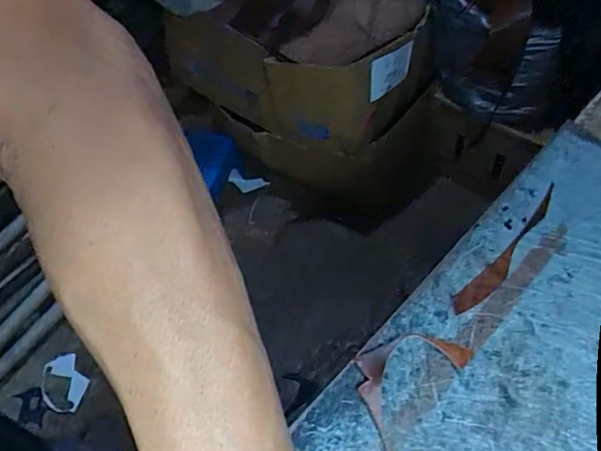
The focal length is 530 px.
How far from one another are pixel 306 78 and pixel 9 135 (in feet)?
3.491

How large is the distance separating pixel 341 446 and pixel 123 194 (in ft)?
0.796

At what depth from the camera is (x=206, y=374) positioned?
185 millimetres

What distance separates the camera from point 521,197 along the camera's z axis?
44.3 centimetres

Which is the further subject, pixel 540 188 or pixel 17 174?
pixel 540 188

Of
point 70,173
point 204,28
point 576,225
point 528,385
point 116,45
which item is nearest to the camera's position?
point 70,173

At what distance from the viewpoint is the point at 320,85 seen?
1.238 meters

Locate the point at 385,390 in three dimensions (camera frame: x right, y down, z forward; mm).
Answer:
(58, 113, 364)

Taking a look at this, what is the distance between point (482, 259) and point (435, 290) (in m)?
0.048

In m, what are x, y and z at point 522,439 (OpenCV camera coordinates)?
(0.145, 0.139, 0.347)

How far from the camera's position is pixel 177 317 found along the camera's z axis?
18.3cm

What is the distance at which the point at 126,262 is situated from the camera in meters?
0.180

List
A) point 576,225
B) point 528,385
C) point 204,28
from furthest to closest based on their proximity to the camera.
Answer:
point 204,28 → point 576,225 → point 528,385

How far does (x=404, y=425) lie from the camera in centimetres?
35.3

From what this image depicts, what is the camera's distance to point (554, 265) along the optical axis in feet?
1.352

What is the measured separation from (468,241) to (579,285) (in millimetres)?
86

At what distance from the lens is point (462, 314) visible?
0.391m

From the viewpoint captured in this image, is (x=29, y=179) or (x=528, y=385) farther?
(x=528, y=385)

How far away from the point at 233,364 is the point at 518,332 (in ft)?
0.875

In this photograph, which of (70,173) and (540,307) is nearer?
(70,173)

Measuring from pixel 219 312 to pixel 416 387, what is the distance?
22.1cm

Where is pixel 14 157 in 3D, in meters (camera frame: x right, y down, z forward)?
(-0.094, -0.023, 0.176)

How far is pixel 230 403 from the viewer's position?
7.42 inches
